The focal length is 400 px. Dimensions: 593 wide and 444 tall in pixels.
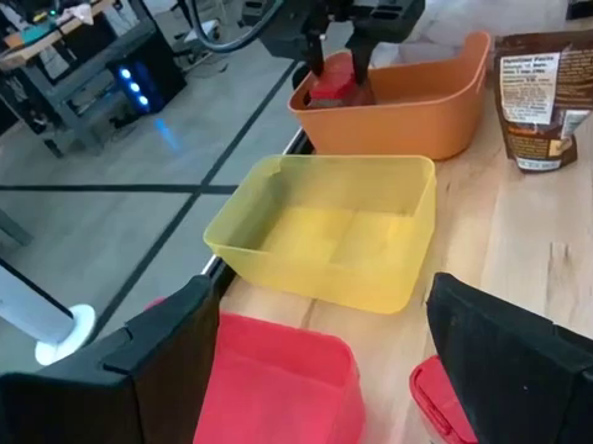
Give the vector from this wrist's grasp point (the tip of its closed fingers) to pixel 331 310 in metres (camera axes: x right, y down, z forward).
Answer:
(0.023, 0.057, 0.240)

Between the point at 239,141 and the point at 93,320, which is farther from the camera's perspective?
the point at 239,141

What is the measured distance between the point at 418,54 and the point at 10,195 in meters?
3.857

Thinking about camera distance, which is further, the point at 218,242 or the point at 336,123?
the point at 336,123

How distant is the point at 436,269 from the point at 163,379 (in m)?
0.308

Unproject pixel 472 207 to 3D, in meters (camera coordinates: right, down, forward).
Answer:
(0.163, -0.013, 0.376)

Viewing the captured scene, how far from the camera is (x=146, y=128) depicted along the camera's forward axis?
10.941 ft

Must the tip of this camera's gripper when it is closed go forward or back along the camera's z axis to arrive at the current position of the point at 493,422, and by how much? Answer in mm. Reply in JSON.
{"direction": "back", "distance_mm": 31}

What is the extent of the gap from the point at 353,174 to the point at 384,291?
135mm

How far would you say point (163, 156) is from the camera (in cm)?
281.8

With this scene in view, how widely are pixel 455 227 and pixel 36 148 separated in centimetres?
464.6

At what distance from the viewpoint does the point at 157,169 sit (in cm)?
269.2

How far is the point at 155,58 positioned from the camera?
3.460 meters

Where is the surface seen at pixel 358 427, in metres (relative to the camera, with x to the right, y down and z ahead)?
(0.041, 0.136, 0.264)

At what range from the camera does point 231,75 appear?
3513mm

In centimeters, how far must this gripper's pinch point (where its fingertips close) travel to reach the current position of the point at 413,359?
21.5

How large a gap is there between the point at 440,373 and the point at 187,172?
2.462 meters

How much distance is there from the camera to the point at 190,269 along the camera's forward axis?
1812mm

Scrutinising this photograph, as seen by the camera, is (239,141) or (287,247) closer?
(287,247)

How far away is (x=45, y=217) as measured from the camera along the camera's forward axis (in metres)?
2.792

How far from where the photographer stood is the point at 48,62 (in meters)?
3.340

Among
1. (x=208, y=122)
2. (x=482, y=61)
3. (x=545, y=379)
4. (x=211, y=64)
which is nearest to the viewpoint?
(x=545, y=379)

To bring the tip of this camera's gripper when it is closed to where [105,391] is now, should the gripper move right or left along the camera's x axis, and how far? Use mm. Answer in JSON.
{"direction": "left", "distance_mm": 32}

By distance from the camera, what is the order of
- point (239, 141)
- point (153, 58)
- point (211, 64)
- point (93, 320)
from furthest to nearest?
point (211, 64), point (153, 58), point (239, 141), point (93, 320)

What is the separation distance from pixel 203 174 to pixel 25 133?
337.8 centimetres

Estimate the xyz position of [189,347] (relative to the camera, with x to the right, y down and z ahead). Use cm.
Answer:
(-2.2, 2.5, 8.0)

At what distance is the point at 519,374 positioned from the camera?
0.231 feet
